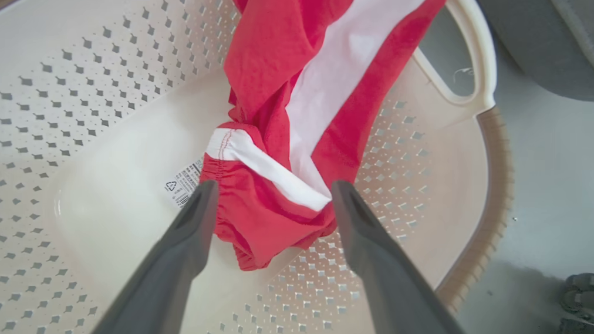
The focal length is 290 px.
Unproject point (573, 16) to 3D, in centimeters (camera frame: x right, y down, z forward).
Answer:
(26.7, -14.5, 26.4)

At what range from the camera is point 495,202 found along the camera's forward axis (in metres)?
0.167

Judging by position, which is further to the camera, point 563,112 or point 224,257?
point 563,112

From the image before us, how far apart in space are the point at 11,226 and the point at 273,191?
177mm

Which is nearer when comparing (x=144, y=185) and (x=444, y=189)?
(x=444, y=189)

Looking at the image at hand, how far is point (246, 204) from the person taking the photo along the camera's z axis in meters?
0.173

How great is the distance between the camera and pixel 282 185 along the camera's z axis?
16.4 centimetres

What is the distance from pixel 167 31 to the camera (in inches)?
7.55

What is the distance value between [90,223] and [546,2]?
0.479 meters

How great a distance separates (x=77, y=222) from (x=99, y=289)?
59mm

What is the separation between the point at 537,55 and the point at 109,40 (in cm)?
41.1

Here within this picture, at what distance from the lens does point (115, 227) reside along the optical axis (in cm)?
24.6

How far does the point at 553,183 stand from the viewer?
39.6 cm

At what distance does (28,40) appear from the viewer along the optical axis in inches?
5.15

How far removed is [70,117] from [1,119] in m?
0.044

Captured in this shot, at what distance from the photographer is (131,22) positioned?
0.166 m

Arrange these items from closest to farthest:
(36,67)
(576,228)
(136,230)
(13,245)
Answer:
(36,67), (13,245), (136,230), (576,228)

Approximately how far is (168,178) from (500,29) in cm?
40.1

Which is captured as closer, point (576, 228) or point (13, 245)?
point (13, 245)

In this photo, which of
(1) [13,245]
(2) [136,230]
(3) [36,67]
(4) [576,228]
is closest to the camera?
(3) [36,67]

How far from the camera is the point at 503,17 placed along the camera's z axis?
1.029 ft

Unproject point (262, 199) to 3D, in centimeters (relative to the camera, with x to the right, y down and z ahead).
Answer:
(-2.1, 2.0, 17.4)

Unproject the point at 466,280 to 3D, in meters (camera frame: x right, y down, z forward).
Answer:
(0.086, 0.058, 0.150)
